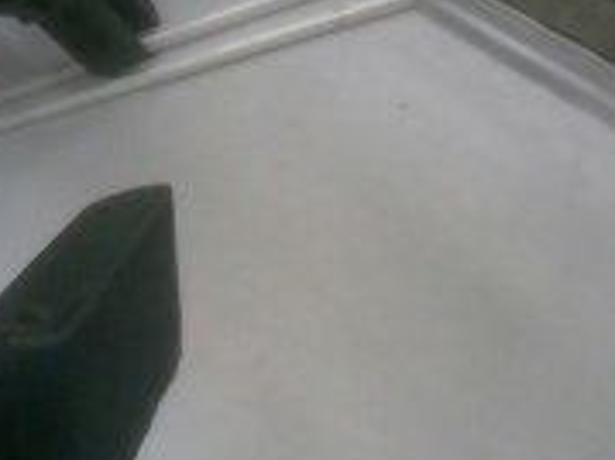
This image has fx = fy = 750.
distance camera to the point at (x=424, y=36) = 28.3 cm.
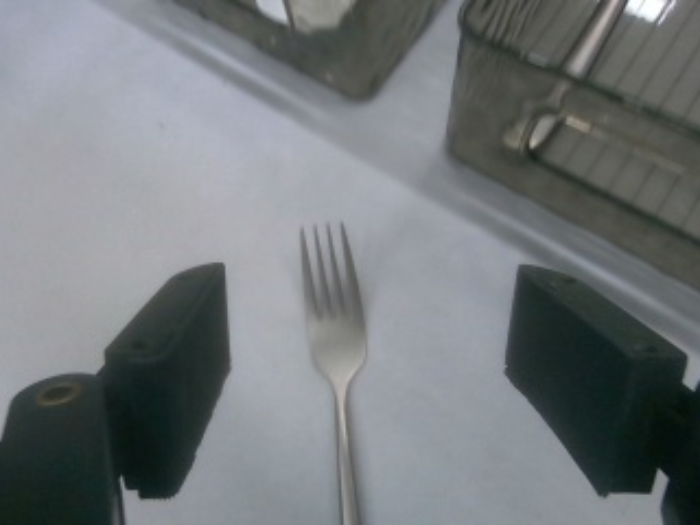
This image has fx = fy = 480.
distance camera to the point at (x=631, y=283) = 19.5 cm.
